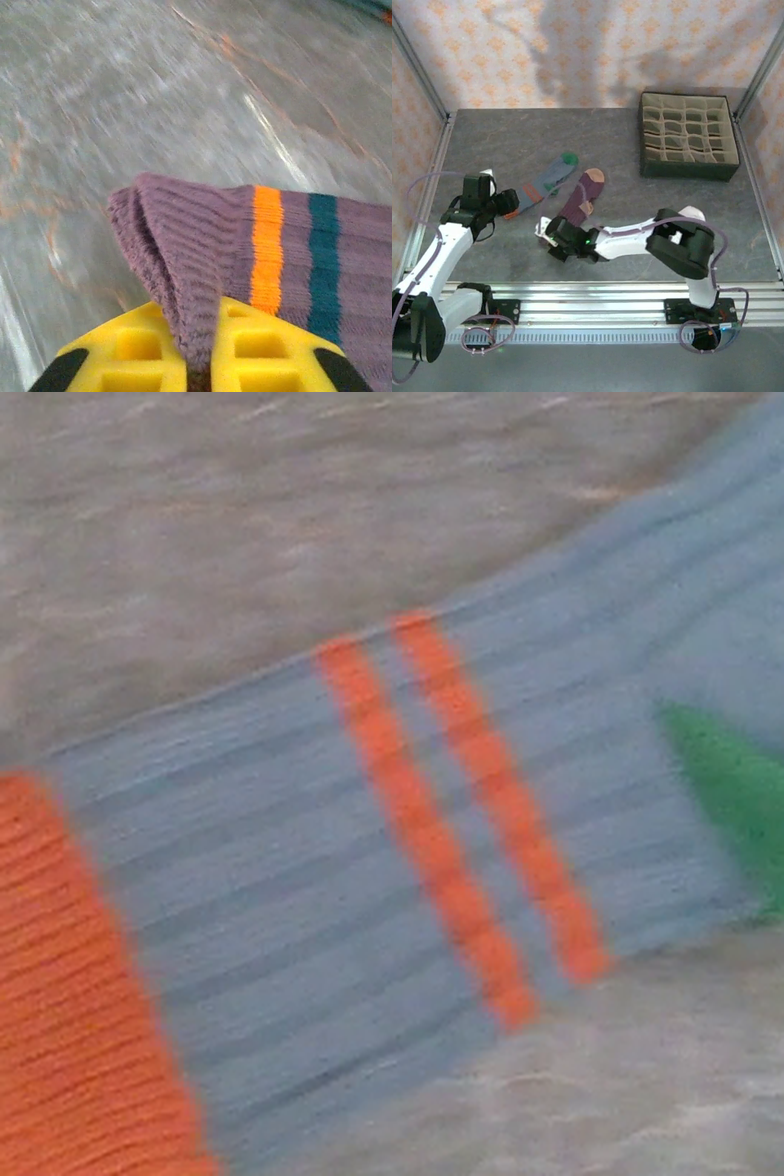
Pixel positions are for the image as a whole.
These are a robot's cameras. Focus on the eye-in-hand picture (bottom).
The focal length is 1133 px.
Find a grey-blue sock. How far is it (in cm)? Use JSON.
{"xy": [478, 850], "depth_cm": 21.7}
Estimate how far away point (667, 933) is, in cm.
22.4
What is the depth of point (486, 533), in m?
0.246
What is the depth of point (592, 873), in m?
0.222
